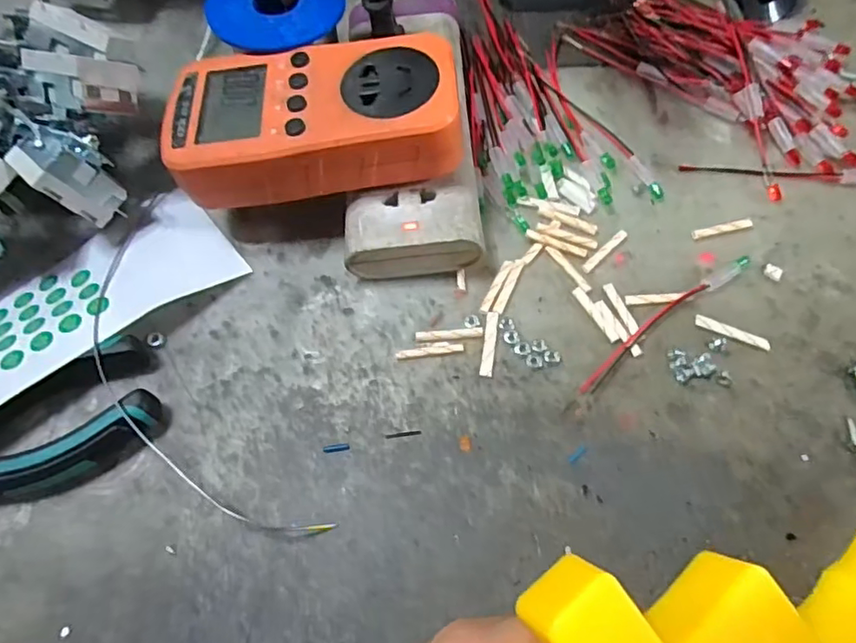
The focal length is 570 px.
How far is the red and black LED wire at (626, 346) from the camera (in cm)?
25.9
